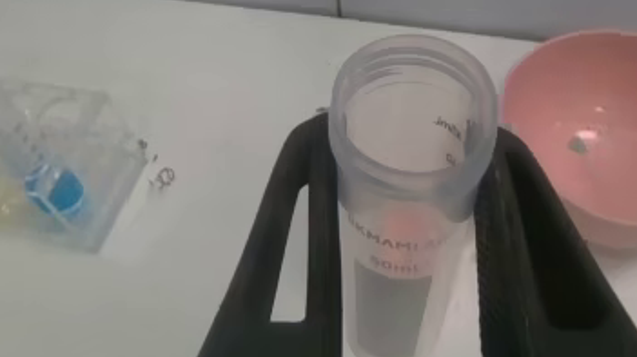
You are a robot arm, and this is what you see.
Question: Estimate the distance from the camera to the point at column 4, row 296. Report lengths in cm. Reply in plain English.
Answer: 40 cm or so.

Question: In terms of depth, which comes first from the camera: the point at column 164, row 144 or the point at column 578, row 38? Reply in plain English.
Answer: The closer one is the point at column 578, row 38.

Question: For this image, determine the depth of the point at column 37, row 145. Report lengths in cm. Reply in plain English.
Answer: 38 cm.

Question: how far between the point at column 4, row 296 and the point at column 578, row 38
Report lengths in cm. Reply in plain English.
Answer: ~41 cm

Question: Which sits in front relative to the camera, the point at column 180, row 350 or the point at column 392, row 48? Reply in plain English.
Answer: Pretty sure it's the point at column 392, row 48.

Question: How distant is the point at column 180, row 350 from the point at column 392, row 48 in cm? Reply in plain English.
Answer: It comes to 30 cm.

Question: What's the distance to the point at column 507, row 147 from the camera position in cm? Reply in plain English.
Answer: It's about 11 cm away.

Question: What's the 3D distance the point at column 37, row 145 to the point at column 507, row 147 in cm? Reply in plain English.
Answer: approx 34 cm

